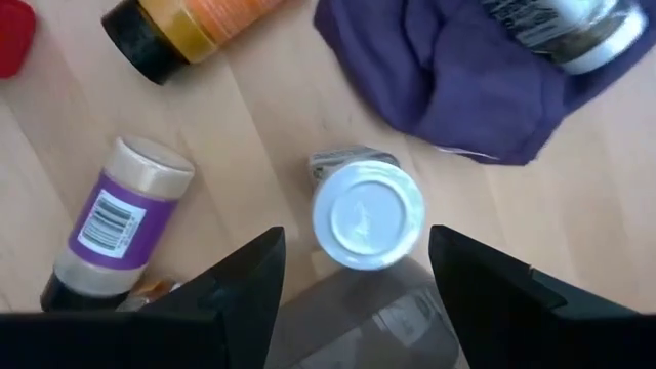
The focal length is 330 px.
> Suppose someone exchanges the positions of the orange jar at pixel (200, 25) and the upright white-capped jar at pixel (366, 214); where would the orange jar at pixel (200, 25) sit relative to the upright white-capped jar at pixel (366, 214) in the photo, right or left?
right
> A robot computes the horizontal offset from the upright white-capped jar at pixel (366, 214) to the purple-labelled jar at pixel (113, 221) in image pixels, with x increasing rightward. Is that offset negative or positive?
negative
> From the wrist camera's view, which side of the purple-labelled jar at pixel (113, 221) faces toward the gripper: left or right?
right
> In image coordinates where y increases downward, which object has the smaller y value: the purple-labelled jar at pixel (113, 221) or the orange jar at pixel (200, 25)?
the orange jar
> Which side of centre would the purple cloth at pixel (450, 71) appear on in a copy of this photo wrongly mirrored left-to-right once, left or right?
left
